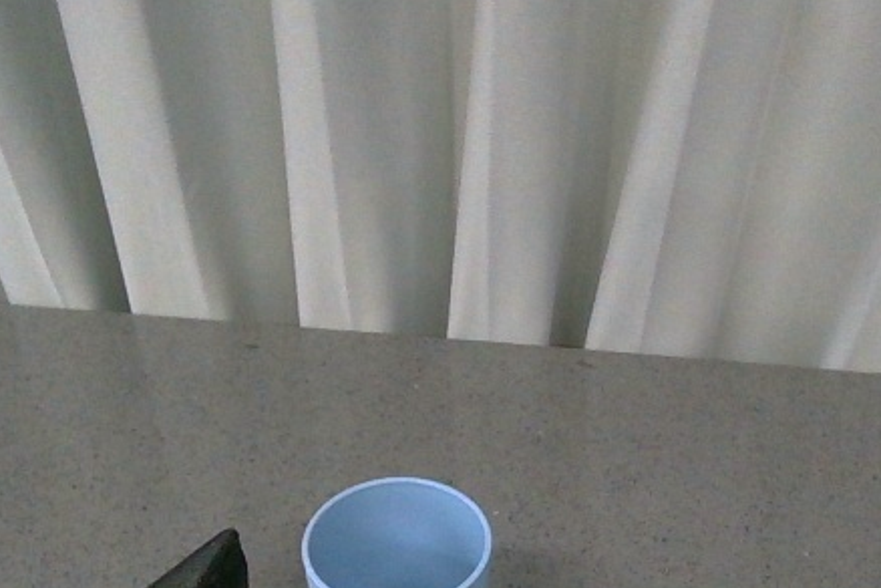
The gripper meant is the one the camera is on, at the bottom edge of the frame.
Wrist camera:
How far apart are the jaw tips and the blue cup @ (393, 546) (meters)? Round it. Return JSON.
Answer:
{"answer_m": 0.29}
